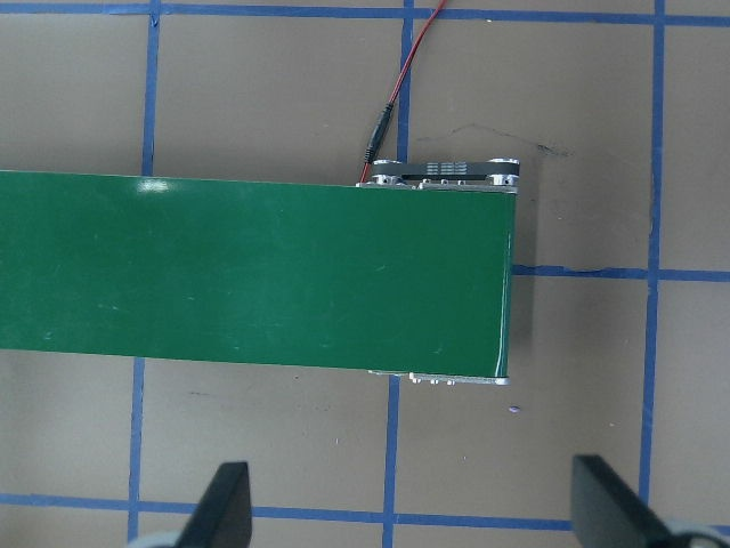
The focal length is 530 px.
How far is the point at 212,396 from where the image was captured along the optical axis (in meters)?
0.504

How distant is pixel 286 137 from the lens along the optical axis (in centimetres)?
50.1

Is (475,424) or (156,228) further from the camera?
(475,424)

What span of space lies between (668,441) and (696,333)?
104mm

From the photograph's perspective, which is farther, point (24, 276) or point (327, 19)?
point (327, 19)

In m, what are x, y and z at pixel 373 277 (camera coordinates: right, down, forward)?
(0.003, 0.004, 0.429)

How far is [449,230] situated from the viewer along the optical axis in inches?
16.88

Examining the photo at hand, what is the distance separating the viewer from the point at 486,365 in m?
0.426

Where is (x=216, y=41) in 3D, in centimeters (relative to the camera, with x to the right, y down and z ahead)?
(-14.6, -22.1, 50.3)

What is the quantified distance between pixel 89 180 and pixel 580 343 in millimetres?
456

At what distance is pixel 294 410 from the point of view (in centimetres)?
50.3

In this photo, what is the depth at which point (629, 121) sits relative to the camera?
495 millimetres

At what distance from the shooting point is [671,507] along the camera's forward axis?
49.6cm

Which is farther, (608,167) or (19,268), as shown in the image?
(608,167)

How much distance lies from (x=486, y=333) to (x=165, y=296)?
263mm

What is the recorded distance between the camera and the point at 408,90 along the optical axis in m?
0.499

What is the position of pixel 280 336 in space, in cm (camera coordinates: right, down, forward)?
(-7.3, 5.1, 42.9)

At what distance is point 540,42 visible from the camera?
19.54 inches

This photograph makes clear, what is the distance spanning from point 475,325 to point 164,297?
0.834 ft

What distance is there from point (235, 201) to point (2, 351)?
11.43 inches

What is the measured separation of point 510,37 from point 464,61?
0.048 metres
